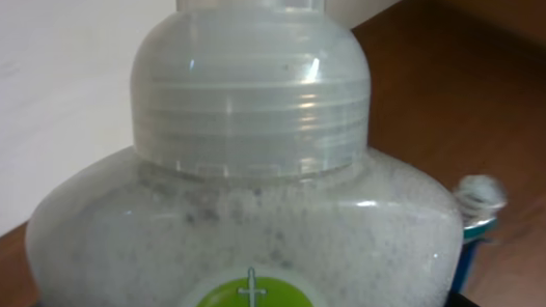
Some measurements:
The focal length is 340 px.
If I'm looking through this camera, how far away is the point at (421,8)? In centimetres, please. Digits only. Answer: 73.4
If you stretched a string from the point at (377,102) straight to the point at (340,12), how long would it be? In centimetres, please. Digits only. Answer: 18.5
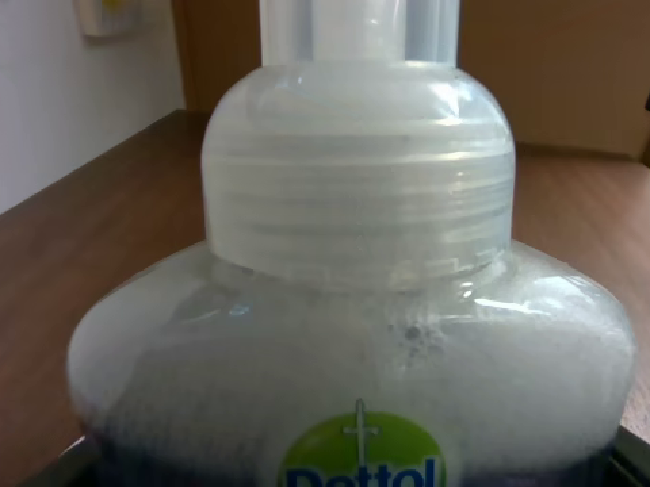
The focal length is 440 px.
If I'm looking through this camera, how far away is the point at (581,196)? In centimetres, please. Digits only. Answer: 54.6
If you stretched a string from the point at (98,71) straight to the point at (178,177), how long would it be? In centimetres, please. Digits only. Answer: 18.2
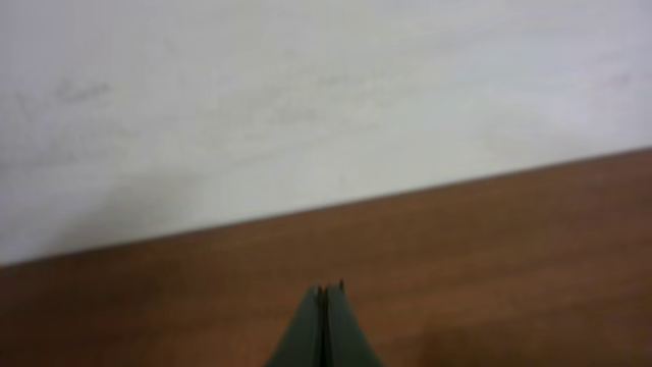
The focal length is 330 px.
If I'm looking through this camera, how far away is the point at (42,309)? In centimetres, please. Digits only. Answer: 31.9
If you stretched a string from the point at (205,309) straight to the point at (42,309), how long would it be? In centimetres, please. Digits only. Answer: 16.8
